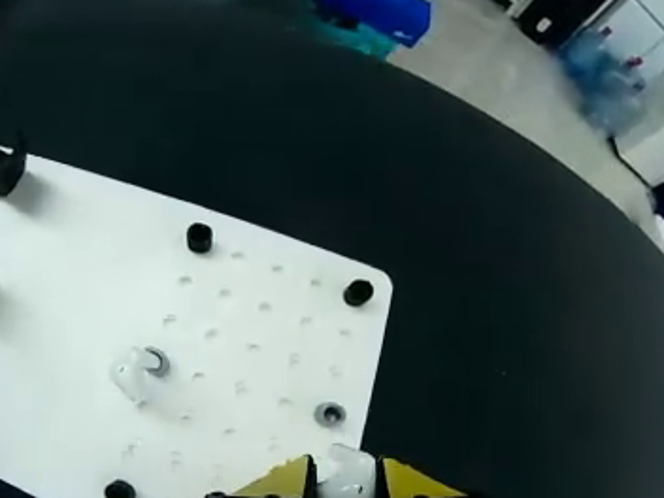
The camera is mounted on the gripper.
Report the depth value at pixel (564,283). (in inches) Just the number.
10.5

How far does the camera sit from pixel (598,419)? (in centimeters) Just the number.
22.9

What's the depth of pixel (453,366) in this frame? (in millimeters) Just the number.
208

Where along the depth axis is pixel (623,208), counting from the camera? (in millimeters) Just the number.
1796

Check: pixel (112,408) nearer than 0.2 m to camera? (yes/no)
yes

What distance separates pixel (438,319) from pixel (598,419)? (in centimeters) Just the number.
16.3

